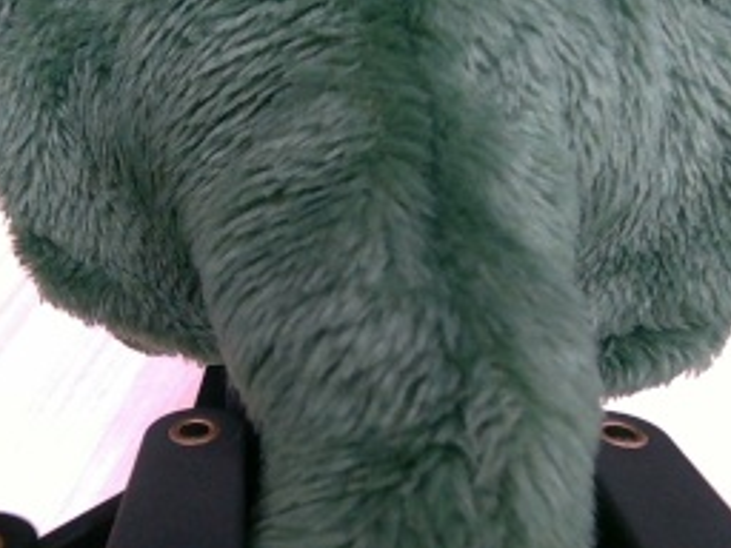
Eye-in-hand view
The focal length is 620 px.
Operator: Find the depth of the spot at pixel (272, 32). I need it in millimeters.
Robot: 71 millimeters.
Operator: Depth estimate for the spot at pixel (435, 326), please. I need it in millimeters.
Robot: 64 millimeters.
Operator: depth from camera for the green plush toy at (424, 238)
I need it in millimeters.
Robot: 67 millimeters.
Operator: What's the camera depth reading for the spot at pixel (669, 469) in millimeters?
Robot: 73 millimeters.
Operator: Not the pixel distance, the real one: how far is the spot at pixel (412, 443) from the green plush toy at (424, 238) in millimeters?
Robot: 21 millimeters.
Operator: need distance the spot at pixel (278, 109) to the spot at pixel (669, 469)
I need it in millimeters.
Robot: 61 millimeters.
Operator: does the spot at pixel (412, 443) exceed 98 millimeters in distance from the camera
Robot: No.
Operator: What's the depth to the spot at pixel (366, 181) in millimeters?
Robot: 68 millimeters.
